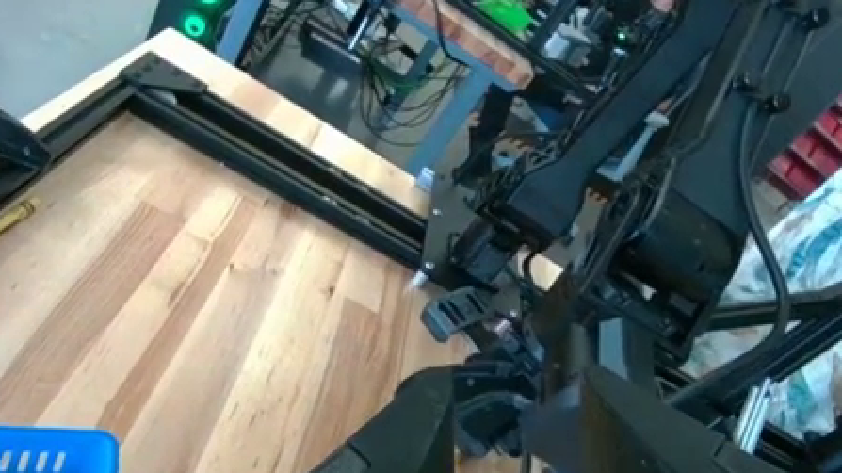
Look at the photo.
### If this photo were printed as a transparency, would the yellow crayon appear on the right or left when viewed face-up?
left

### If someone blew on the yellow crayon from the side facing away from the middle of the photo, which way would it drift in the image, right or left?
right

